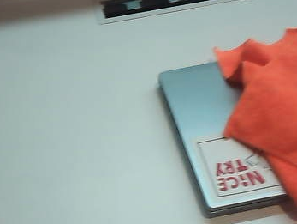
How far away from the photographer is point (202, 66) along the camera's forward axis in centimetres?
55.0

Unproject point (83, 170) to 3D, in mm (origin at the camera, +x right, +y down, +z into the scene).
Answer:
(-78, 69, 456)

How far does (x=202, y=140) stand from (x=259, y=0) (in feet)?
1.205

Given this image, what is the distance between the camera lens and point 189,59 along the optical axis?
599mm

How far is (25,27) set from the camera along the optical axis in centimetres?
68.8

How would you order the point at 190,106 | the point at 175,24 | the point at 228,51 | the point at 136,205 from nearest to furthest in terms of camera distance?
1. the point at 136,205
2. the point at 190,106
3. the point at 228,51
4. the point at 175,24

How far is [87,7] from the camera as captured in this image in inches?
28.55

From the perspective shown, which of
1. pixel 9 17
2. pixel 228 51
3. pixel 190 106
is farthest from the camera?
pixel 9 17

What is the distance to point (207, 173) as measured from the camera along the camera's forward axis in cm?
41.9

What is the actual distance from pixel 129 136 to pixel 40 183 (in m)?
0.123

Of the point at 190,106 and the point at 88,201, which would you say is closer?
the point at 88,201

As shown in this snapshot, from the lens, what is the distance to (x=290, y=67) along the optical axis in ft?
1.595

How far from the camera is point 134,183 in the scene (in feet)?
1.442

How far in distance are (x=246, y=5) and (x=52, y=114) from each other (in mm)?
395

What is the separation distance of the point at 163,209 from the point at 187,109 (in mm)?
137

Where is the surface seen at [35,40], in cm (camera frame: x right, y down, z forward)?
(-18.9, -11.8, 65.7)

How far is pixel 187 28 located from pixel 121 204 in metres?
0.354

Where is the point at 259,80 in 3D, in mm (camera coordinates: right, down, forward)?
(128, -36, 463)

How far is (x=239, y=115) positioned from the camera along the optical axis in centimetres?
45.2

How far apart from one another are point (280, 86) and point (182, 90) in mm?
123

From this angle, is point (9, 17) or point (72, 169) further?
point (9, 17)

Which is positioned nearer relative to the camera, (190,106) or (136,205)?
(136,205)

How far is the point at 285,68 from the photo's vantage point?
48.5 cm
